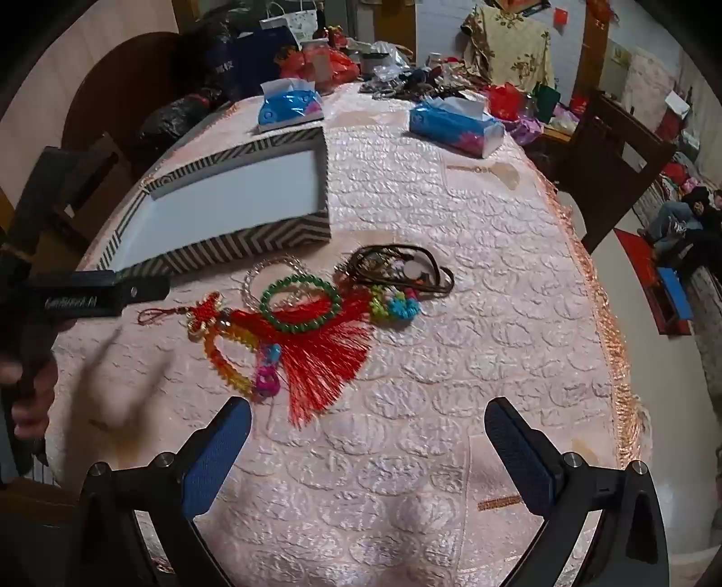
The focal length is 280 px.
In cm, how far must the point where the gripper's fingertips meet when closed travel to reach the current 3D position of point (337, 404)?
6.2

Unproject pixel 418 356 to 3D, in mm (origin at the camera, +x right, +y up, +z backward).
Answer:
(40, -26, -199)

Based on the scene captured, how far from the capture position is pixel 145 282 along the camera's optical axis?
14.2cm

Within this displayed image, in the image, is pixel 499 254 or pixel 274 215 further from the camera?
pixel 274 215

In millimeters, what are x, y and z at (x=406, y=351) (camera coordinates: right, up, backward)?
(32, -22, -202)

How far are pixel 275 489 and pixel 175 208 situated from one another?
1.322 ft

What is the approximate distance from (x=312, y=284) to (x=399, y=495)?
0.179m

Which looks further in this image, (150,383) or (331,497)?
(150,383)

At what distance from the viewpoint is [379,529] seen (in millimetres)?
141

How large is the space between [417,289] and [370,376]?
7.9cm

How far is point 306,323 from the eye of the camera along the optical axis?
0.703 feet

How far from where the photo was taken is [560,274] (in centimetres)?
22.7

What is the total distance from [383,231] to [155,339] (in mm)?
255

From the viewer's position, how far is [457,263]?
24.0cm

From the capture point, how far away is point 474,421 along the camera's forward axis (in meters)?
0.172

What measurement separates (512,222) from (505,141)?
254 millimetres

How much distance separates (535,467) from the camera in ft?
0.215

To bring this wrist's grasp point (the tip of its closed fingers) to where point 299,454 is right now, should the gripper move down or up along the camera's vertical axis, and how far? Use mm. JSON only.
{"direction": "down", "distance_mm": 54}

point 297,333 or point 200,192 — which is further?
point 200,192

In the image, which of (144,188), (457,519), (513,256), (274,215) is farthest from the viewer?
(144,188)

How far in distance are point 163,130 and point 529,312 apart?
1078 millimetres

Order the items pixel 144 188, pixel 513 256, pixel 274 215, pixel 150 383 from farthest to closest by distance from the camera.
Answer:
1. pixel 144 188
2. pixel 274 215
3. pixel 513 256
4. pixel 150 383

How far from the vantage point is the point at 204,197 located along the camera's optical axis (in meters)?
0.330

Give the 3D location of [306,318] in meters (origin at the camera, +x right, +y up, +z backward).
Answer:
(-0.045, 0.002, -0.218)

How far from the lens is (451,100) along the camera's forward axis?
31.2cm

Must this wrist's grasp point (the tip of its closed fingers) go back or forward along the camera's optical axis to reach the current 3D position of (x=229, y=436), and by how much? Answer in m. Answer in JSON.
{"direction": "back", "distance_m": 0.039}

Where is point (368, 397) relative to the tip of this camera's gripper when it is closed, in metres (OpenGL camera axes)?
(0.003, -0.016, -0.058)
